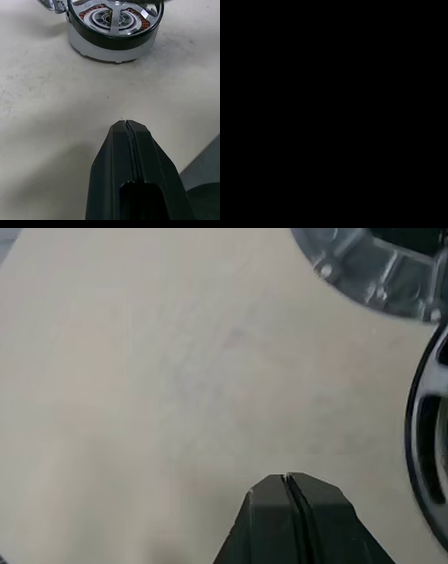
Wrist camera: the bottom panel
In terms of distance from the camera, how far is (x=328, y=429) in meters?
0.190

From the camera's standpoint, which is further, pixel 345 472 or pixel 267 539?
pixel 345 472

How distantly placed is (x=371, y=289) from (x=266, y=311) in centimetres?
11.0

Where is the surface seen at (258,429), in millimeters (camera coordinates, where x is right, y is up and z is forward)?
(15, -15, 213)

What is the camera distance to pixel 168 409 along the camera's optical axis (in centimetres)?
25.8

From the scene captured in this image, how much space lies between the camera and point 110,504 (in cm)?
25.0

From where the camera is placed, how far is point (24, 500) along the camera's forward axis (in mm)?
305

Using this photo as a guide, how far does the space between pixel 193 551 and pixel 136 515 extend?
4.3cm

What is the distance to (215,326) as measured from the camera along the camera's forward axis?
265mm

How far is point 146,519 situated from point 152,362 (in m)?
0.097

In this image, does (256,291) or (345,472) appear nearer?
(345,472)

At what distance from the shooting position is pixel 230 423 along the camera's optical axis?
225 mm

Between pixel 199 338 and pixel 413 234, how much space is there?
149 millimetres

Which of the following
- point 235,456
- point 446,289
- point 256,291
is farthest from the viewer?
point 256,291

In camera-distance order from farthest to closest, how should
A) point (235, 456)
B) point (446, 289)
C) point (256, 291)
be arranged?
point (256, 291) → point (235, 456) → point (446, 289)

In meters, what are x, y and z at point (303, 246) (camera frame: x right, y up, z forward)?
(0.022, 0.041, 0.138)

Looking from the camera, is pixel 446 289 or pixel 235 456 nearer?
pixel 446 289

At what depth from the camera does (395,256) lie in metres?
0.137

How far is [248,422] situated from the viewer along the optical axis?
21.8 cm

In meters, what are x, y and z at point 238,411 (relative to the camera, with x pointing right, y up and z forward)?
(0.007, -0.007, 0.226)

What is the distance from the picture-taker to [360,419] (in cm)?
18.3

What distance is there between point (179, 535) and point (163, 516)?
0.015 metres

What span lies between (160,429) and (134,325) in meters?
0.092
